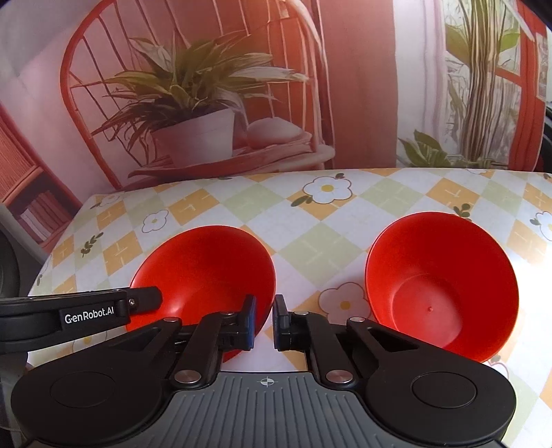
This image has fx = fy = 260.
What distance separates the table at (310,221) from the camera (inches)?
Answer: 10.2
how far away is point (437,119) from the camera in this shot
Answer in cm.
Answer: 33.0
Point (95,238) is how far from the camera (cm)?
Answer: 33.2
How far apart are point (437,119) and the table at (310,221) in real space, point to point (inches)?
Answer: 12.6
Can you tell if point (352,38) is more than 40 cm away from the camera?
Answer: no
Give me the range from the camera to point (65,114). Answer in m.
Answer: 0.299
